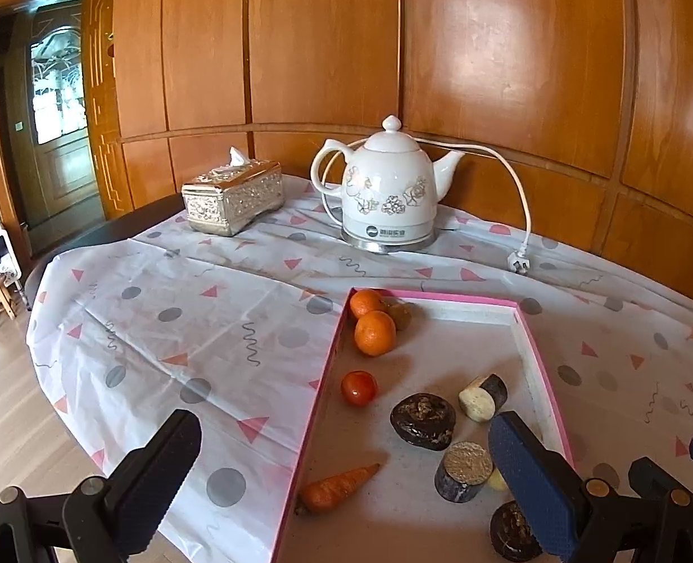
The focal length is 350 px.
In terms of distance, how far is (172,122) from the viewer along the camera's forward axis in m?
0.860

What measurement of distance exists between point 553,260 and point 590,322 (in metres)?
0.159

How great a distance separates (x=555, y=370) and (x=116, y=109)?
1.497m

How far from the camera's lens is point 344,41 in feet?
1.758

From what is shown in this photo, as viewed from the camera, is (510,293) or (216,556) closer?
(216,556)

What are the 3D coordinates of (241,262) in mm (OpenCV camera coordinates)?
(-151, -29, 482)

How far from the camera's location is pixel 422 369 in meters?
0.296

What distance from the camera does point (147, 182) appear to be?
1066mm

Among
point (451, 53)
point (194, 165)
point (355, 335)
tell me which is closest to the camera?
point (355, 335)

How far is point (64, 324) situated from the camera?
34.9 cm

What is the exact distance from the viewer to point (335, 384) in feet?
0.921

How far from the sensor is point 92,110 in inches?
67.36

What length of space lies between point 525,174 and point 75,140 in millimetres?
4140

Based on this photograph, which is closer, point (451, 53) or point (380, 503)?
point (380, 503)

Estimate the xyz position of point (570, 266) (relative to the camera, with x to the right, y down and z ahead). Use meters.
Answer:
(0.357, -0.031, 0.468)

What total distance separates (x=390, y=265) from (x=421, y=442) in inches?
10.98

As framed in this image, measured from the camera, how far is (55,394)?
10.51 inches
